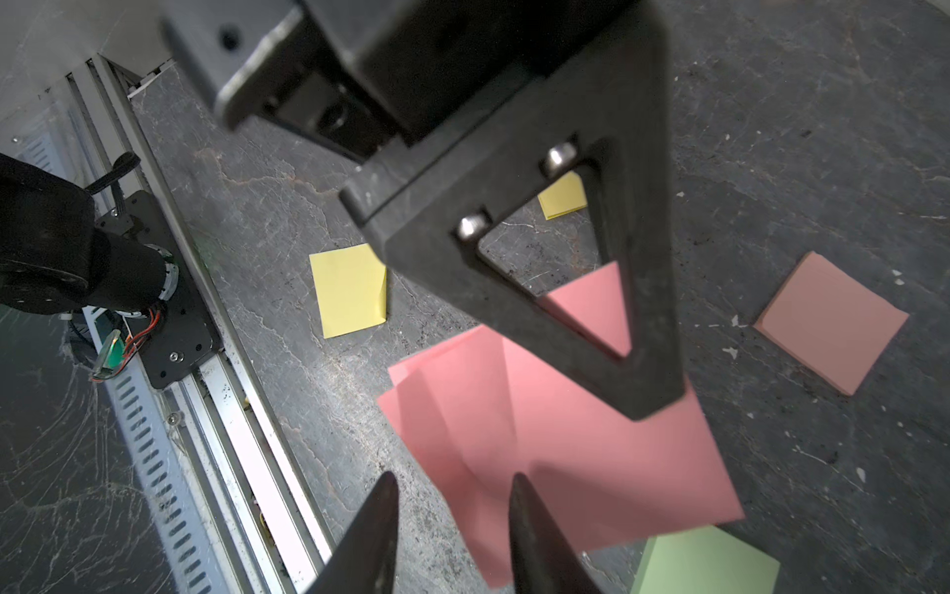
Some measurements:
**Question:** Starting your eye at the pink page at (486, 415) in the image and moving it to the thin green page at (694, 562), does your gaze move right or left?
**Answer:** right

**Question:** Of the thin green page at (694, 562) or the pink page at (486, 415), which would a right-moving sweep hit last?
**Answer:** the thin green page

